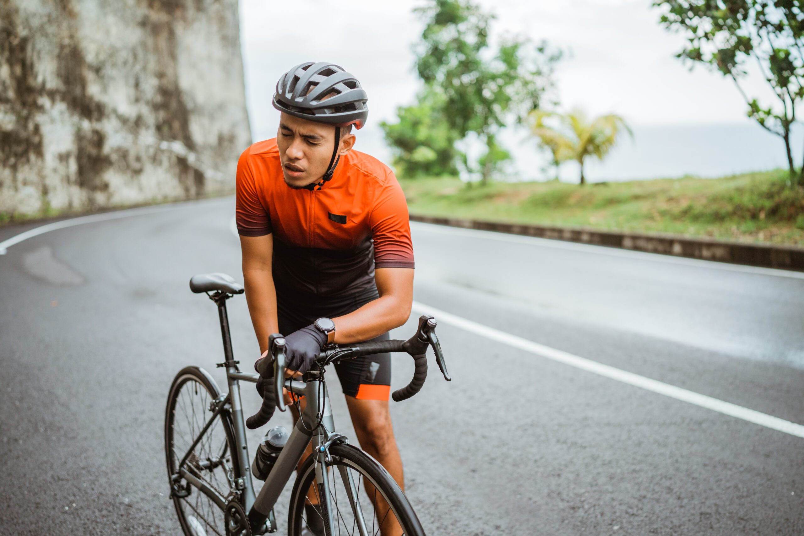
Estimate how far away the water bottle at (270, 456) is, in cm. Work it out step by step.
Edges: (282, 426), (254, 476)
True size ≈ 21.9 cm
Size in the image = √((282 − 254)² + (476 − 426)²) = 57 px
Focal length ≈ 620 px
Distance from the camera = focal length × true size / size in the image = 620 × 21.9 / 57 = 238.2 cm
